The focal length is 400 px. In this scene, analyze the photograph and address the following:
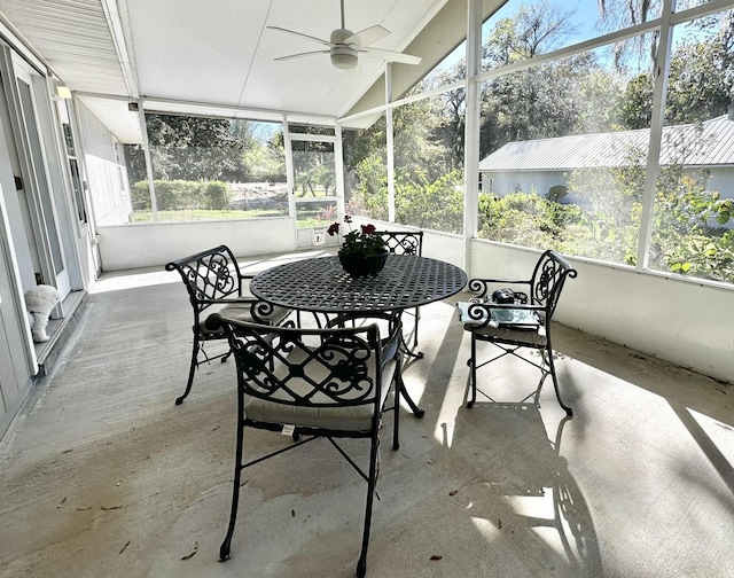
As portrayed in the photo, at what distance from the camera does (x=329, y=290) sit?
83.4 inches

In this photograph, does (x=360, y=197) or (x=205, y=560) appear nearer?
(x=205, y=560)

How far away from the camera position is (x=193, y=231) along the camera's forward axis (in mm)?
6578

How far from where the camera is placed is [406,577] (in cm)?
133

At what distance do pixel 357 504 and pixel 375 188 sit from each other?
5.57 meters

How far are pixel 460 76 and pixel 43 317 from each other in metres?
4.58

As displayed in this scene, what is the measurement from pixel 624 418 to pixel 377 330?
1732 mm

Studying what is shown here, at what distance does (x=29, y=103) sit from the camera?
3.65 metres

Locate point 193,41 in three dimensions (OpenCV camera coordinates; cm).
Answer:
(-199, -283, 456)

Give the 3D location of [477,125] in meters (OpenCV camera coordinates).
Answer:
(1.20, -1.77, 4.32)

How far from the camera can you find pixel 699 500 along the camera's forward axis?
1613 millimetres

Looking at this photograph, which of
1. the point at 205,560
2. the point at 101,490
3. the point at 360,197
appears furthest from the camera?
the point at 360,197

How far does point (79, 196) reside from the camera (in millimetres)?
4914

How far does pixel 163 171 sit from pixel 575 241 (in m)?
5.83

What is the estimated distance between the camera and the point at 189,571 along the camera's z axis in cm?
136

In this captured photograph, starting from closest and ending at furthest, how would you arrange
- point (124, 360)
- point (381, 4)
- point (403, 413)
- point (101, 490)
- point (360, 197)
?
1. point (101, 490)
2. point (403, 413)
3. point (124, 360)
4. point (381, 4)
5. point (360, 197)

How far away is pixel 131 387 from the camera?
2.60 meters

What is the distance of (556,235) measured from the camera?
12.0 ft

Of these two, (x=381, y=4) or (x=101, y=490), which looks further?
(x=381, y=4)

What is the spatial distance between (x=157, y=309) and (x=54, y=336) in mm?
1150

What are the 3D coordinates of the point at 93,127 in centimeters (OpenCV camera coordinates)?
(-406, -239, 591)

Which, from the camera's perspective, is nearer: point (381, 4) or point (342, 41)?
point (342, 41)

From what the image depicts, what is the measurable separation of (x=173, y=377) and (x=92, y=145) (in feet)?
15.8
